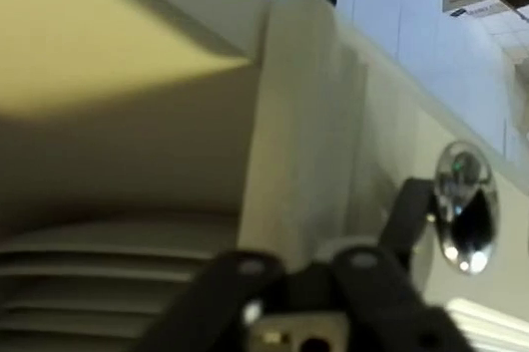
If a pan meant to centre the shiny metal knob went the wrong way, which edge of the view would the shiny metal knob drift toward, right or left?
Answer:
right
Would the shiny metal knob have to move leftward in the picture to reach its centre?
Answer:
yes
